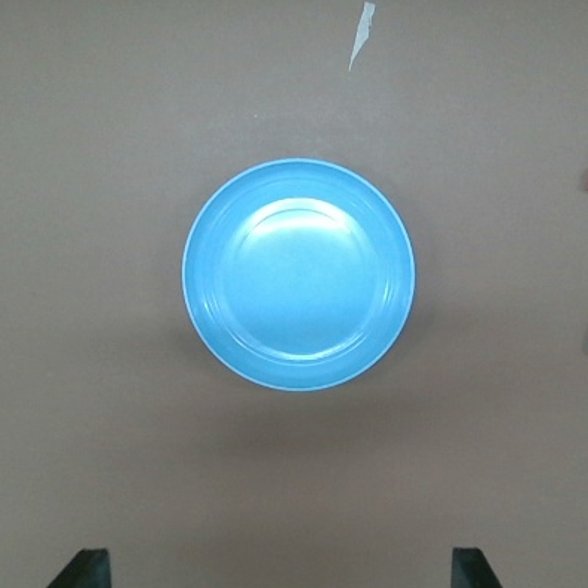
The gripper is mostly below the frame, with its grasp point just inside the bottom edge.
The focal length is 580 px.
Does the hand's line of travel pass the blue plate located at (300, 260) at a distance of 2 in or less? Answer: No.
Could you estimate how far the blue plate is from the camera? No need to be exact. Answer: 20 in.
